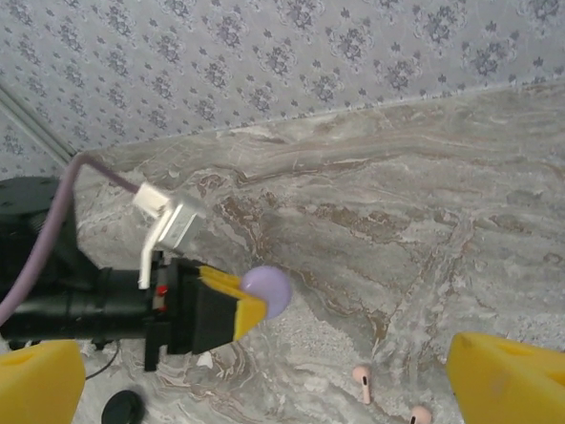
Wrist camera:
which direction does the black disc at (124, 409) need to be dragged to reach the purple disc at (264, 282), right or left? right
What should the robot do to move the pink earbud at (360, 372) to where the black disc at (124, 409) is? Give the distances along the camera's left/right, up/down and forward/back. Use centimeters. left 24.6, then down 6.7, then forward 6.1
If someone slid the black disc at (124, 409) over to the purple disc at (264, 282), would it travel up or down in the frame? up
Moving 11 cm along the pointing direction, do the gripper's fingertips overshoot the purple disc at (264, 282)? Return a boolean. False
